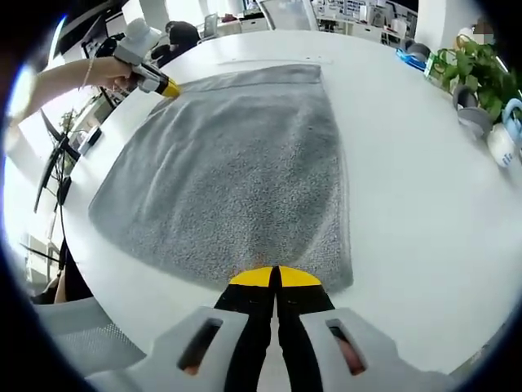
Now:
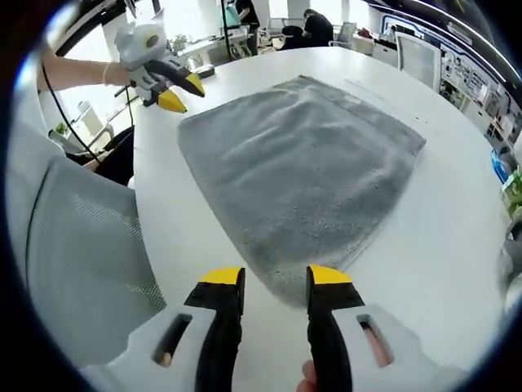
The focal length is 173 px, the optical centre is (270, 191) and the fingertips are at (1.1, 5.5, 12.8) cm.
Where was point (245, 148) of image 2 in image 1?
[156, 189]
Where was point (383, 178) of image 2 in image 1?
[310, 116]
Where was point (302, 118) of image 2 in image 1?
[191, 122]
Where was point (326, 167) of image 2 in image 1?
[246, 145]
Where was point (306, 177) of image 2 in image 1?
[234, 170]
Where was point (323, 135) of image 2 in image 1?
[222, 121]
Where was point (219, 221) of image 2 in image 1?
[184, 279]
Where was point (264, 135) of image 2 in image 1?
[166, 162]
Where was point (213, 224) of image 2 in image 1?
[178, 285]
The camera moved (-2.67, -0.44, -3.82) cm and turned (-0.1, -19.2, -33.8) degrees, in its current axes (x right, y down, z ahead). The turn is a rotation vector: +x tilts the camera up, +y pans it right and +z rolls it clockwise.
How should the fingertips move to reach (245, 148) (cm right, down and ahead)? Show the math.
Match in image 1: (156, 189)
Lens distortion: too large to triangulate
Depth by eye ≈ 23.9 cm
Right of the camera ≈ -3.6 cm
Down from the camera ≈ -6.1 cm
From the fingertips = (right, down, depth) - fingertips = (-3.6, -6.1, 23.9) - (1.1, 5.5, 12.8) = (-4.7, -11.6, 11.1) cm
Between the fingers? no
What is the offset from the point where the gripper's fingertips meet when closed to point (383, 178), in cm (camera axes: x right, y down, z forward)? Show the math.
Match in image 1: (310, 116)
Lens distortion: too large to triangulate
Depth by eye ≈ 19.0 cm
Right of the camera ≈ 14.7 cm
Down from the camera ≈ -1.7 cm
From the fingertips = (right, down, depth) - fingertips = (14.7, -1.7, 19.0) - (1.1, 5.5, 12.8) = (13.6, -7.2, 6.2) cm
Between the fingers? no
